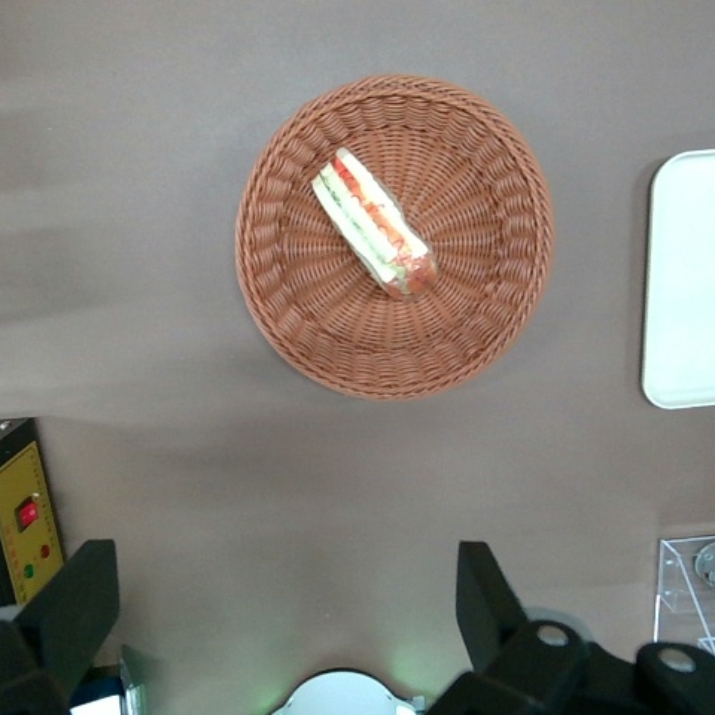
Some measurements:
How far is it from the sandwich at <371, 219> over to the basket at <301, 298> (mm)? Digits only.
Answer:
132
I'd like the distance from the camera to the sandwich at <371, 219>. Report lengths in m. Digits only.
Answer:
0.485
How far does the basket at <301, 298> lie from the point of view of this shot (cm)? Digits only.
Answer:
58.6
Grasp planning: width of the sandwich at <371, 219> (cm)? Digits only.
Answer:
4.9
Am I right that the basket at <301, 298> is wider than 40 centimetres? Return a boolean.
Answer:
false
